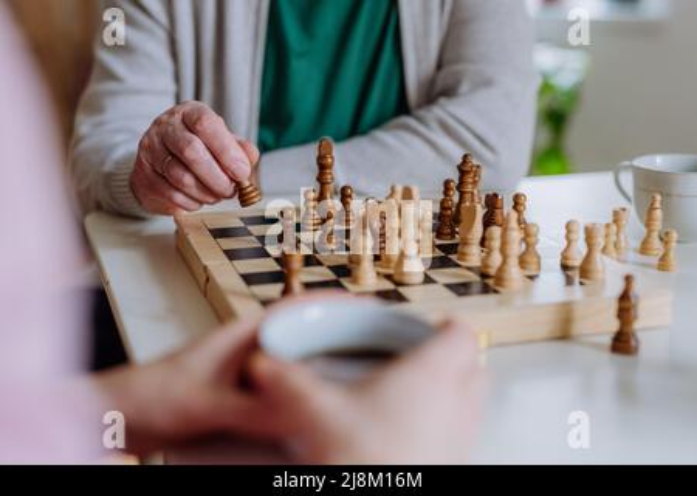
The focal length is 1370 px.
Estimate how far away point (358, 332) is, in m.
0.844
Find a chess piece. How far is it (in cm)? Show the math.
Position in the image: (409, 251)
Opposite edges: (408, 203), (409, 284)
Size in pixels = √((409 - 408)² + (284 - 203)²) = 81 px
Actual size ≈ 6.2 cm
Distance from the camera = focal length · actual size / size in pixels = 1370 · 6.2 / 81 = 104.9 cm
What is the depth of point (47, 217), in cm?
82.2
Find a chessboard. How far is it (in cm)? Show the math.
Position in the image: (442, 293)
Opposite edges: (181, 256), (669, 312)
Size in pixels = √((669 - 181)² + (312 - 256)²) = 491 px
Actual size ≈ 37.1 cm
Distance from the camera = focal length · actual size / size in pixels = 1370 · 37.1 / 491 = 103.5 cm
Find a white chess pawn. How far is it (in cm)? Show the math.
Position in the image: (593, 254)
Opposite edges: (592, 281), (595, 223)
Size in pixels = √((595 - 592)² + (281 - 223)²) = 58 px
Actual size ≈ 4.4 cm
Distance from the camera = focal length · actual size / size in pixels = 1370 · 4.4 / 58 = 103.9 cm
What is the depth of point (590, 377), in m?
0.943
